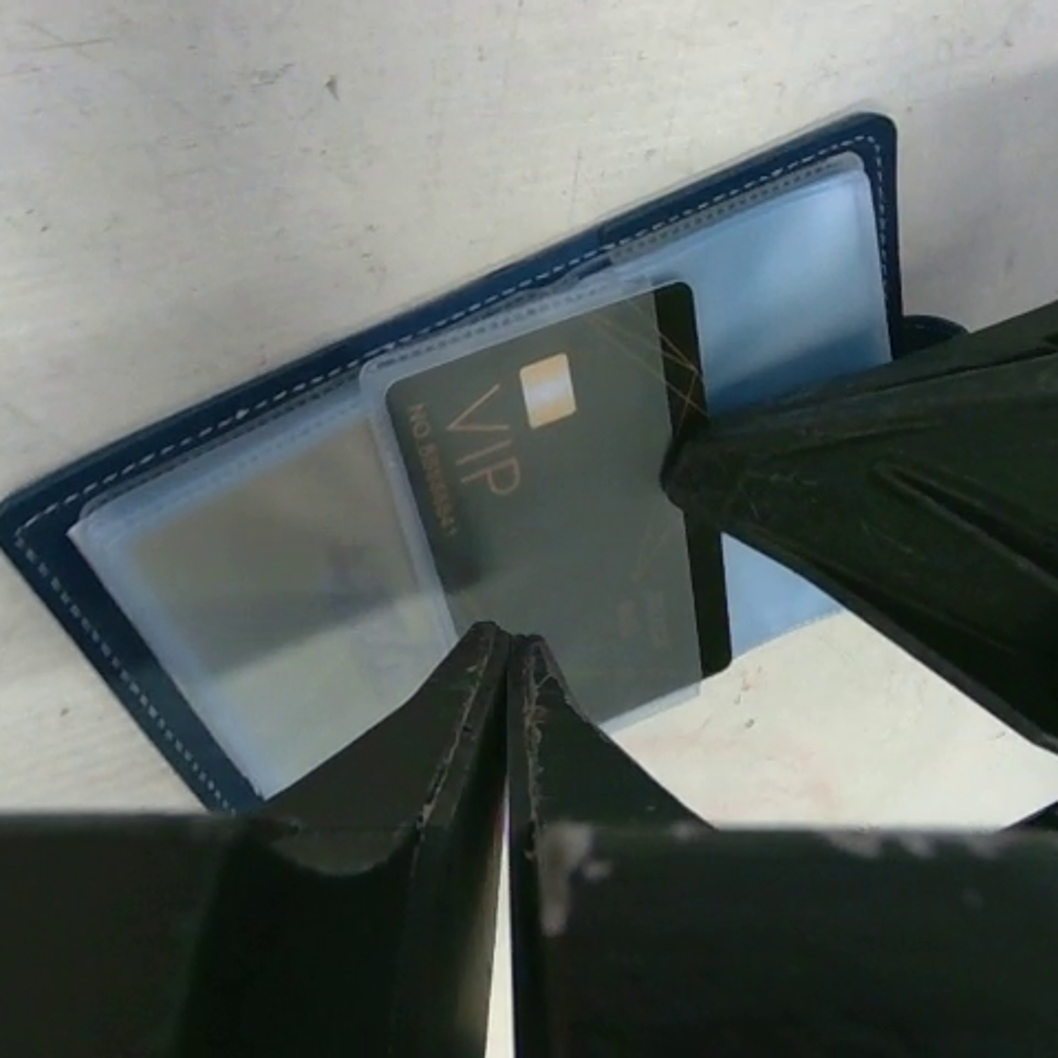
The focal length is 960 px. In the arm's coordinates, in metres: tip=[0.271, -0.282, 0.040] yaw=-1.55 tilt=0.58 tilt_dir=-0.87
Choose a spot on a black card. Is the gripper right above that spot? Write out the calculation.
Black card: at (536, 424)
Going straight down, the gripper lands at: (459, 583)
Error right in the image ≈ 0.016 m
Error up in the image ≈ 0.027 m
Image right, in the arm's axes = (cos(yaw), sin(yaw)) = (cos(-1.55), sin(-1.55)) = (0.021, -1.000)
Image up, in the arm's axes = (-sin(yaw), cos(yaw)) = (1.000, 0.021)
Move = error right · image right + error up · image up = 0.016 · (0.021, -1.000) + 0.027 · (1.000, 0.021) = (0.027, -0.015) m
Goal = tip + move = (0.271, -0.282) + (0.027, -0.015) = (0.298, -0.297) m
Distance to move = √(0.027² + (-0.015)²) = 0.031 m
Lined up (within 0.02 m)? 0.031 ≥ 0.02, so no
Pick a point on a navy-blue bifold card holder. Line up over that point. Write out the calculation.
Navy-blue bifold card holder: at (400, 494)
Going straight down, the gripper lands at: (459, 583)
Error right in the image ≈ -0.009 m
Error up in the image ≈ 0.018 m
Image right, in the arm's axes = (cos(yaw), sin(yaw)) = (cos(-1.55), sin(-1.55)) = (0.021, -1.000)
Image up, in the arm's axes = (-sin(yaw), cos(yaw)) = (1.000, 0.021)
Move = error right · image right + error up · image up = -0.009 · (0.021, -1.000) + 0.018 · (1.000, 0.021) = (0.018, 0.009) m
Goal = tip + move = (0.271, -0.282) + (0.018, 0.009) = (0.289, -0.273) m
Distance to move = √(0.018² + 0.009²) = 0.02012 m
Lined up already (within 0.02 m)? 0.02012 ≥ 0.02, so no
